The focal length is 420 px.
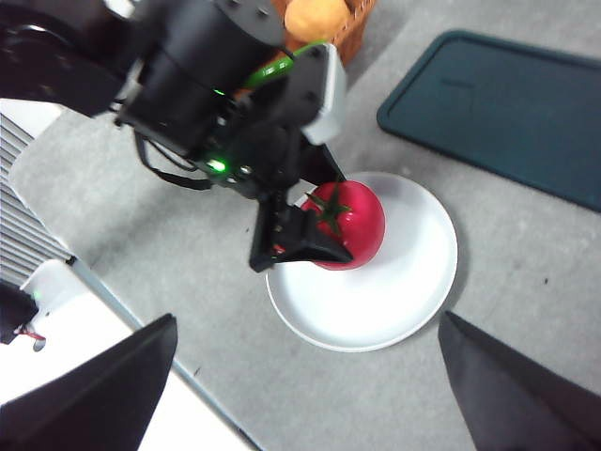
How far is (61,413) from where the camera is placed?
0.074 meters

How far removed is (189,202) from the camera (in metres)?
0.540

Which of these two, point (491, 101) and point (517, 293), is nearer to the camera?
point (517, 293)

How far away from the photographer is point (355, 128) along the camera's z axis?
50.2 cm

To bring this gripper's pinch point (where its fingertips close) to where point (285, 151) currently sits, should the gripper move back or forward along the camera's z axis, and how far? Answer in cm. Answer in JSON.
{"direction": "forward", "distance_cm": 15.6}

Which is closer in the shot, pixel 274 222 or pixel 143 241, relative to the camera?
pixel 274 222

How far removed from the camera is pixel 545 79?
43.9 cm

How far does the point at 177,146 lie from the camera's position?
273 mm

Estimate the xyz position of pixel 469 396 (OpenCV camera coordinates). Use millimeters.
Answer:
(39, 42, 103)

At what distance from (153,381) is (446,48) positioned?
0.513 m

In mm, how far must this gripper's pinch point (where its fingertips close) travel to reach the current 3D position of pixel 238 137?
178

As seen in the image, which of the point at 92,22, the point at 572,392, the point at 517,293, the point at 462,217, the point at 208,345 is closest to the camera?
the point at 572,392

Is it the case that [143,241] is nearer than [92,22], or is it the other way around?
[92,22]

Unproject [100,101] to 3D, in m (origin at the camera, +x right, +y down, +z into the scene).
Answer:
(-0.123, -0.073, 0.252)

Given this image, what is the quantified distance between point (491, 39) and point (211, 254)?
1.319 ft

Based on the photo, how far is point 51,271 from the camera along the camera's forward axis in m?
0.565

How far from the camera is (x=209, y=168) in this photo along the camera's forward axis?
288 mm

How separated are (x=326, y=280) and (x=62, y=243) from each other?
15.46 inches

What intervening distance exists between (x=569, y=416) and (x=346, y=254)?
0.894 feet

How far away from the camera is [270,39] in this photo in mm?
235

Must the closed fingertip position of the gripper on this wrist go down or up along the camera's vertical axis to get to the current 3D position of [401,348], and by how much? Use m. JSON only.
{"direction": "down", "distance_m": 0.077}

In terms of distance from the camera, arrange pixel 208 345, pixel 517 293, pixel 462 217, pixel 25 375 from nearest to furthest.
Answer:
pixel 517 293, pixel 462 217, pixel 208 345, pixel 25 375

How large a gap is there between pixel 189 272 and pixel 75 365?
16.2 centimetres

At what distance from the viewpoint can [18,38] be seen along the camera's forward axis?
20.4 centimetres

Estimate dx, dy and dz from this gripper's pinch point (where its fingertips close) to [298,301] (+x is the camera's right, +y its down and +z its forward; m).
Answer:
(-0.011, 0.046, 0.293)

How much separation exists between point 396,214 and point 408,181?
35mm

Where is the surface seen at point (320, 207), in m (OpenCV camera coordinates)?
(0.010, -0.014, 0.351)
